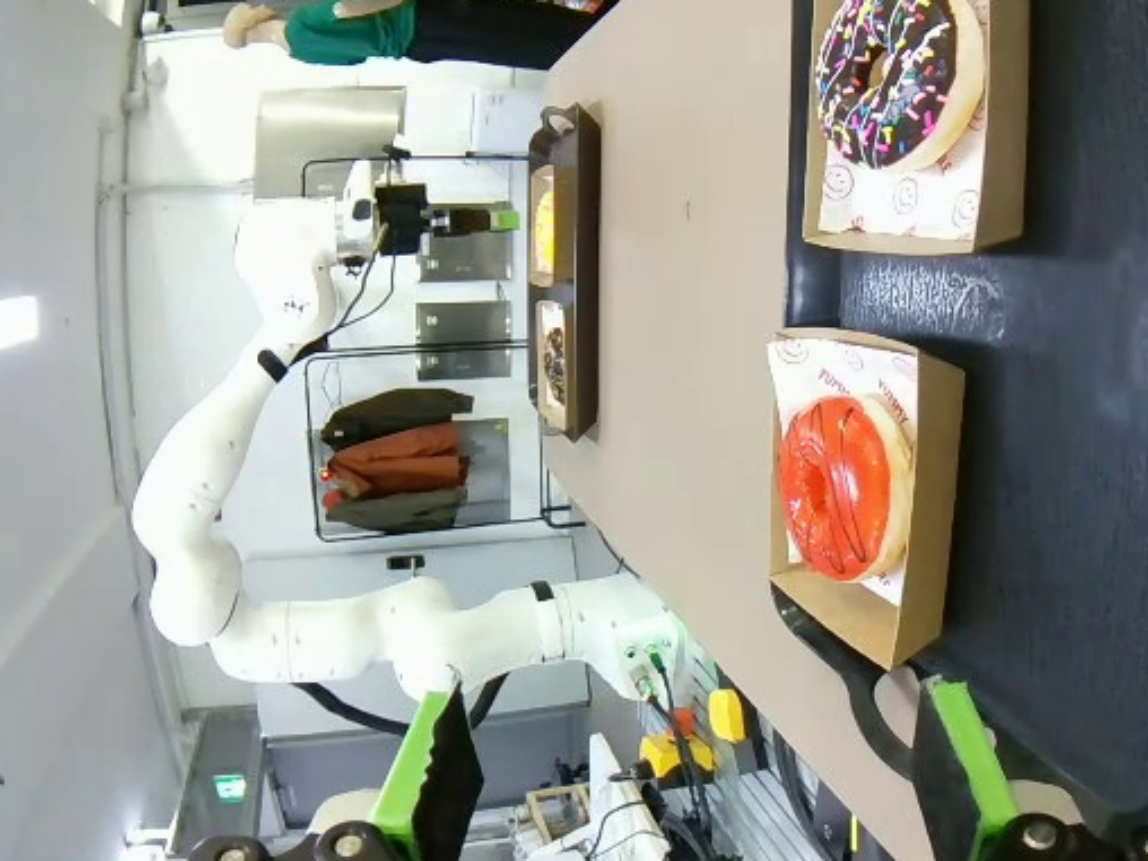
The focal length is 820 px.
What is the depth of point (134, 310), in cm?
335.1
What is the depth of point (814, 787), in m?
0.799
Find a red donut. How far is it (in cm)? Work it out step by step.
Position in the image: (846, 475)
Edge pixels: (845, 398), (845, 579)
Span in pixels = 579 - 398 = 181 px
Physical span ≈ 8.7 cm
Distance from the camera = focal length · physical span / span in pixels = 820 · 8.7 / 181 = 39.4 cm
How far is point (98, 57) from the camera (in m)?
2.621
